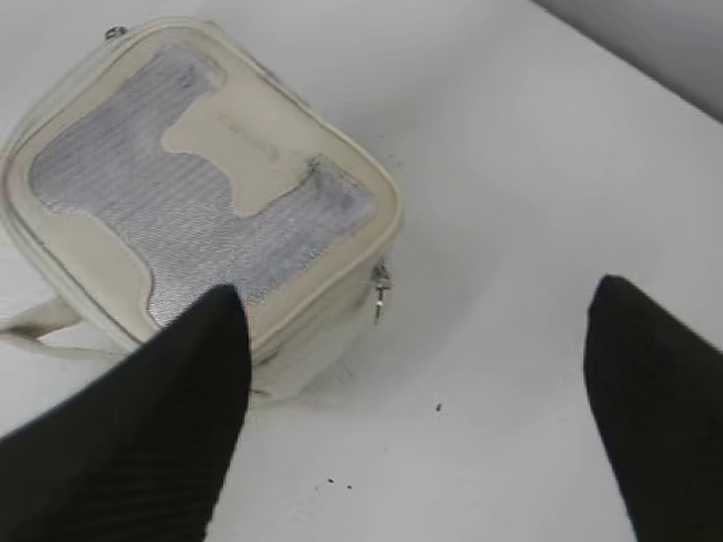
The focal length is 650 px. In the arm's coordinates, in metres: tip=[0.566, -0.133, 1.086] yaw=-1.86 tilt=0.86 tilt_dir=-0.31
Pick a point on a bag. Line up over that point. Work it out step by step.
Bag: pixel (201, 170)
Where the gripper would land: (400, 449)
Gap right in the picture ≈ -0.101 m
Gap up in the picture ≈ 0.122 m
Picture right, in the arm's axes = (cos(yaw), sin(yaw)) = (cos(-1.86), sin(-1.86)) = (-0.285, -0.958)
Picture up, in the arm's axes = (-sin(yaw), cos(yaw)) = (0.958, -0.285)
Move = gap right · picture right + gap up · picture up = -0.101 · (-0.285, -0.958) + 0.122 · (0.958, -0.285) = (0.146, 0.062) m
Goal = tip + move = (0.566, -0.133) + (0.146, 0.062) = (0.712, -0.071) m
Length of the move = √(0.146² + 0.062²) = 0.159 m
Already lined up (within 0.02 m)? 0.159 ≥ 0.02, so no
